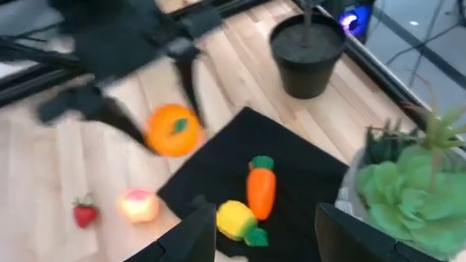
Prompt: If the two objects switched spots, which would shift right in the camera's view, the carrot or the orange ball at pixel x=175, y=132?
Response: the orange ball

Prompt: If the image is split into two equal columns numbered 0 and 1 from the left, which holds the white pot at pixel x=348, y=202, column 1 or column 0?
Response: column 1

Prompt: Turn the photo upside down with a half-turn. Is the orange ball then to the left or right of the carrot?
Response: right

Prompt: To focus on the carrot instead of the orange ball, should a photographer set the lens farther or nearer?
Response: farther

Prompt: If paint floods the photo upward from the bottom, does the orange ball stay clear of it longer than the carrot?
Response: yes

